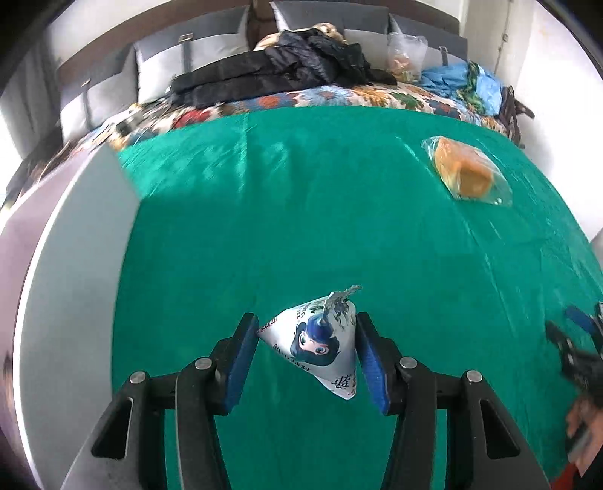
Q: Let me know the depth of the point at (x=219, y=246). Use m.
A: 0.204 m
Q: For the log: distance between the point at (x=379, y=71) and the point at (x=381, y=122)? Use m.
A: 0.698 m
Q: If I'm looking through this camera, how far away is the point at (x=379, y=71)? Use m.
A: 0.717 m
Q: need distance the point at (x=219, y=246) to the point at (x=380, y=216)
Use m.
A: 0.160 m
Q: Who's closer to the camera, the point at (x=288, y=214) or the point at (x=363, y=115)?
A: the point at (x=288, y=214)
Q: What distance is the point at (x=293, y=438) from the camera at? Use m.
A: 0.123 m
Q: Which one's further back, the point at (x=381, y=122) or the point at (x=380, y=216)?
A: the point at (x=381, y=122)
